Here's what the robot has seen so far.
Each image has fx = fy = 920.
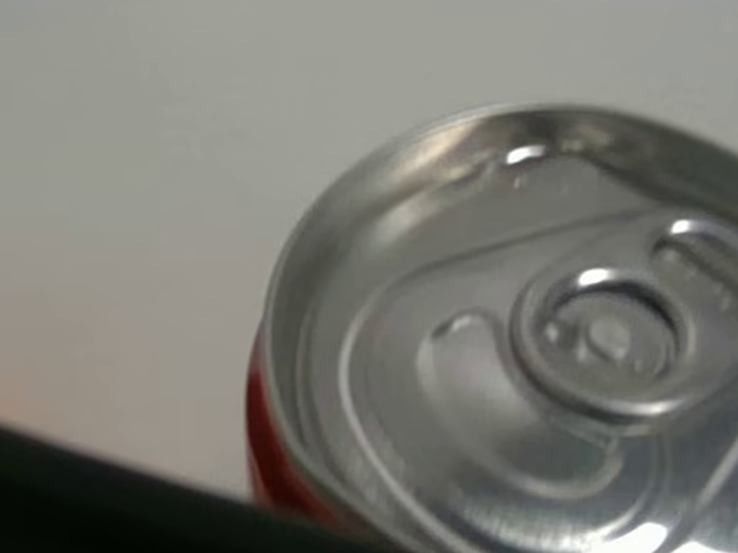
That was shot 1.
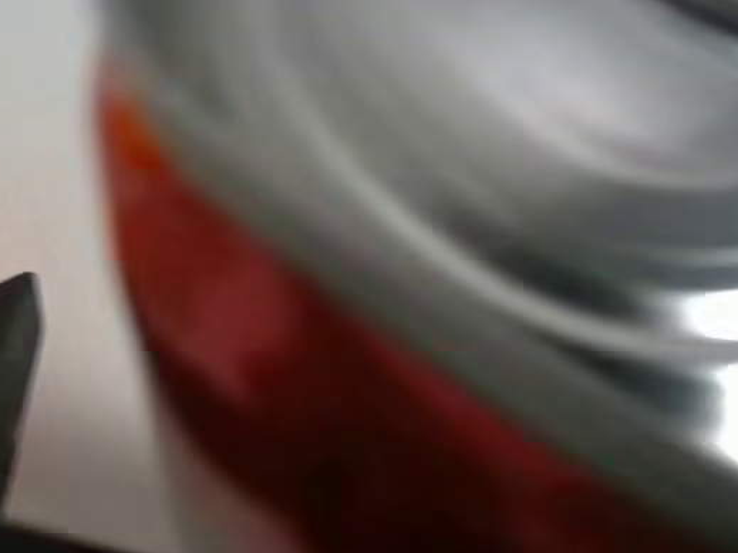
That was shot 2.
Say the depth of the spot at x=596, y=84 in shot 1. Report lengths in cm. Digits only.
33.2

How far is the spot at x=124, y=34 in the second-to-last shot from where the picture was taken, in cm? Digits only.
33.0

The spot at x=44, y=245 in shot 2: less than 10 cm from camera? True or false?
false

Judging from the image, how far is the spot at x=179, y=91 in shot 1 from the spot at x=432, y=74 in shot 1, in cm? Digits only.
8.8

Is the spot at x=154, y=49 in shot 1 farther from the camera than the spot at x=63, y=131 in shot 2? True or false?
true

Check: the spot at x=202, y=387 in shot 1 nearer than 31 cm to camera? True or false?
true

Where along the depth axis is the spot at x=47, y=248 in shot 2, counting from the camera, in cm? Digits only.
20.2

